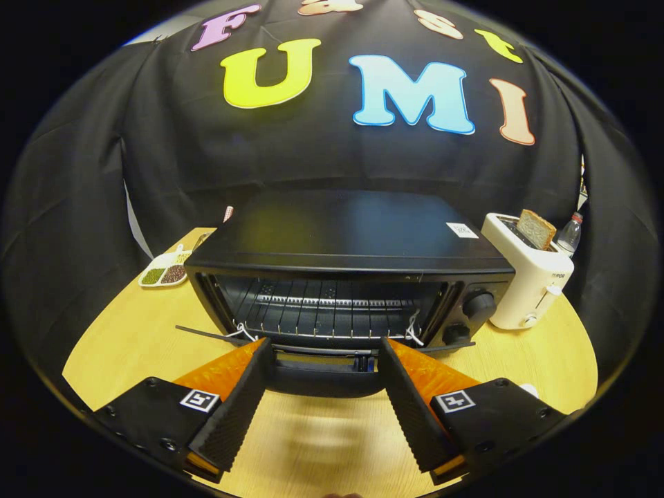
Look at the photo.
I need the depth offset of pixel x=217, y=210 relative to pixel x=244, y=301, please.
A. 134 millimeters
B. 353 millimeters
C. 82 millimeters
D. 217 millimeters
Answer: B. 353 millimeters
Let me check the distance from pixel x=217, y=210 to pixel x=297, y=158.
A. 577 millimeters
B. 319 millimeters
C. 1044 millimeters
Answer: B. 319 millimeters
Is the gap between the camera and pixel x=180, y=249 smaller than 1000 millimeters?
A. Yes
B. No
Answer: A. Yes
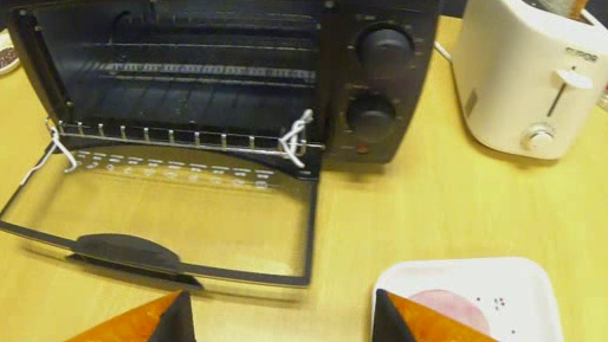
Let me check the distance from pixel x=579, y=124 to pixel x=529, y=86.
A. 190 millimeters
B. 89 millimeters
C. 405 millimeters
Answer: B. 89 millimeters
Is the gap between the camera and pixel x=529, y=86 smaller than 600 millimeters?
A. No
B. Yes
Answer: B. Yes
